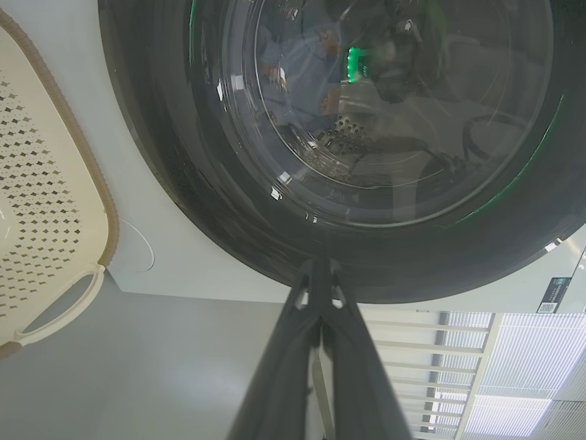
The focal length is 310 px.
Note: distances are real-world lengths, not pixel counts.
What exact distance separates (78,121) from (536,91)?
46.0cm

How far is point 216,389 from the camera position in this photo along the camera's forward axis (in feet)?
2.830

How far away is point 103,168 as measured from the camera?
392mm

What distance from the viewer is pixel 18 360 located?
16.01 inches

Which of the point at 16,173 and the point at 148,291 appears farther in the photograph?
the point at 148,291

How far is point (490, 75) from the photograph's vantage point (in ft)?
0.820

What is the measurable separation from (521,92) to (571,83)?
0.036 m

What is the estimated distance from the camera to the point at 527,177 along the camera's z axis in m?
0.257

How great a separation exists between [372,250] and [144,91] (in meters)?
0.279

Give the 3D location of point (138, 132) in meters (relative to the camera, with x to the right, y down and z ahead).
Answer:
(-0.151, -0.086, 0.316)

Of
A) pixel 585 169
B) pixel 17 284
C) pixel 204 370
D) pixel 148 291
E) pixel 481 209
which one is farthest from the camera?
pixel 204 370

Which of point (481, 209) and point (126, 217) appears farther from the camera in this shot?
point (126, 217)

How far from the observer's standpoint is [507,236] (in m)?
0.286

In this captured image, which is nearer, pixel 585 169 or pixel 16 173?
pixel 585 169

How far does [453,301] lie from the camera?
15.27 inches

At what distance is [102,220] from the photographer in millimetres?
401

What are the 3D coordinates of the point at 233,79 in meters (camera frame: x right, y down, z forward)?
(-0.056, -0.134, 0.298)

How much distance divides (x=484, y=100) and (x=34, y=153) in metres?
0.484

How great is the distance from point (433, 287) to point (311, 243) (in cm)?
14.7

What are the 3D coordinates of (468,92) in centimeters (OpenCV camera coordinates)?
(16.6, -12.1, 26.8)

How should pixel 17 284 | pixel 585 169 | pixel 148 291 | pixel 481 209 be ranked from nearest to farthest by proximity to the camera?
pixel 585 169
pixel 481 209
pixel 17 284
pixel 148 291

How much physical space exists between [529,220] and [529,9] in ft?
0.596

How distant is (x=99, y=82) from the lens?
0.333 meters
